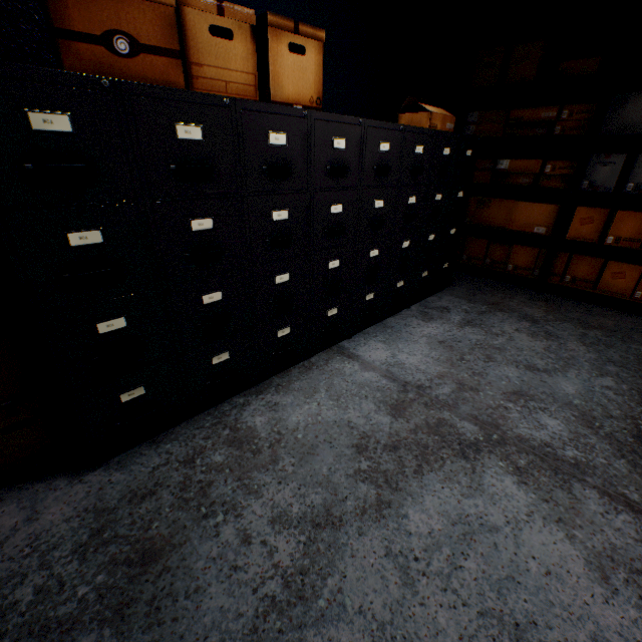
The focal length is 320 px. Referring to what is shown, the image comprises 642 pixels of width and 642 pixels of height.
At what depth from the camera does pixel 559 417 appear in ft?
5.34

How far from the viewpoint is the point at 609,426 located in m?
1.58

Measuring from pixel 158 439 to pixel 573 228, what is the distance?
142 inches

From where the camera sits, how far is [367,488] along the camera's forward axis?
125 cm

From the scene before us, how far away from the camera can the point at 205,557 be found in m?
1.02

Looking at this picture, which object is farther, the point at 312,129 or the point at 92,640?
the point at 312,129

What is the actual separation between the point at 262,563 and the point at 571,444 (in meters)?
1.42

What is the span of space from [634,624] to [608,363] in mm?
1649

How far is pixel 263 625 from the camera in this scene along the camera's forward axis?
88cm

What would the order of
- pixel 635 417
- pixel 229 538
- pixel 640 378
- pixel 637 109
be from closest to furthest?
pixel 229 538
pixel 635 417
pixel 640 378
pixel 637 109

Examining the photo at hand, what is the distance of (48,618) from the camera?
0.88m

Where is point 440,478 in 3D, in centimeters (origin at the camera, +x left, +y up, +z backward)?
(-48, -64, -130)

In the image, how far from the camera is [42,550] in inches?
40.6

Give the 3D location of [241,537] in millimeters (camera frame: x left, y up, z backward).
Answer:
(268, -727, -1079)

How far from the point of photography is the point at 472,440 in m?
1.48

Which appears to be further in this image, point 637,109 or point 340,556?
point 637,109

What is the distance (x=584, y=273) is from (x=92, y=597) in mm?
3960

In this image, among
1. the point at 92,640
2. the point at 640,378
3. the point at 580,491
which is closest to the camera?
the point at 92,640

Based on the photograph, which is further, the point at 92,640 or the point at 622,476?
the point at 622,476

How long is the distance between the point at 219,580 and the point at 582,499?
1340 millimetres

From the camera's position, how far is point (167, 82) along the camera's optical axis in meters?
1.11

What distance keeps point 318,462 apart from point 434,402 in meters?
0.73

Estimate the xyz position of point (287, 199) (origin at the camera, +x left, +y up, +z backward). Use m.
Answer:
(0.16, 0.58, -1.53)
